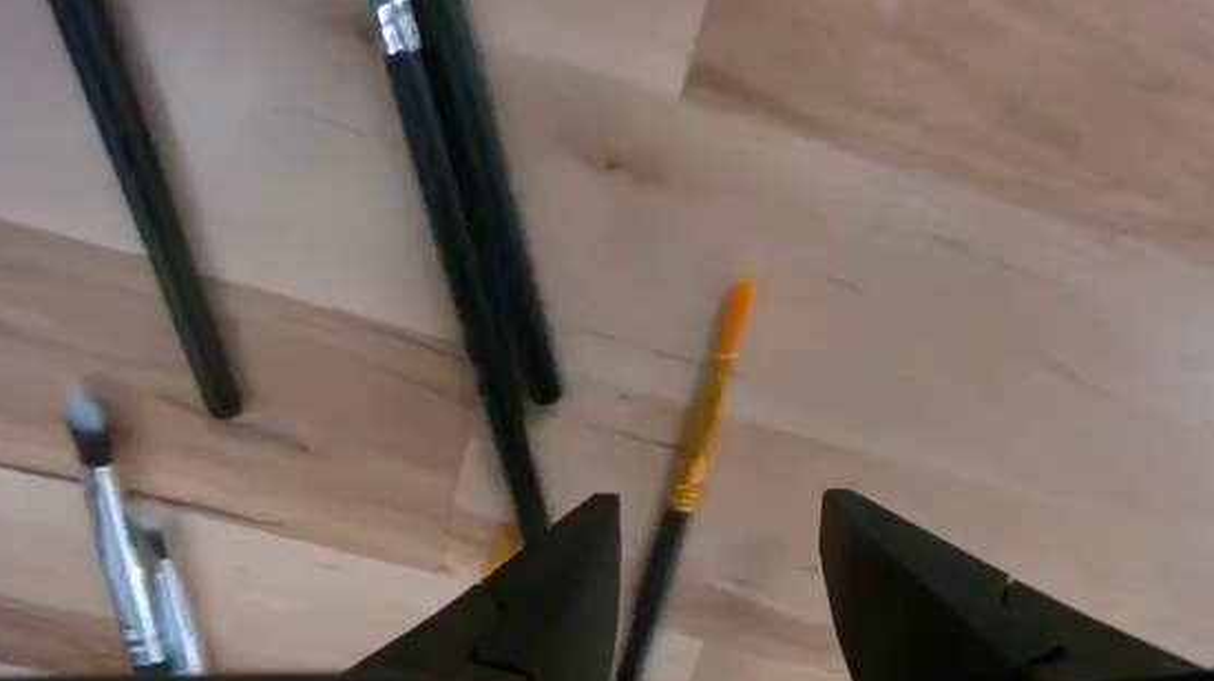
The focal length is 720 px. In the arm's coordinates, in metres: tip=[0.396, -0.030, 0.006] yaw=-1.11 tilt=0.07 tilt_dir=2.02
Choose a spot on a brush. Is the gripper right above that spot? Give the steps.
Brush: at (122, 556)
Going straight down, the gripper lands at: (729, 470)
Error right in the picture ≈ -0.110 m
Error up in the picture ≈ -0.018 m
Picture right, in the arm's axes = (cos(yaw), sin(yaw)) = (cos(-1.11), sin(-1.11)) = (0.445, -0.896)
Picture up, in the arm's axes = (-sin(yaw), cos(yaw)) = (0.896, 0.445)
Move = error right × picture right + error up × picture up = -0.110 × (0.445, -0.896) + (-0.018) × (0.896, 0.445) = (-0.065, 0.091) m
Goal = tip + move = (0.396, -0.030) + (-0.065, 0.091) = (0.331, 0.061) m
Length of the move = √((-0.065)² + 0.091²) = 0.112 m
Lined up (within 0.02 m)? 0.112 ≥ 0.02, so no
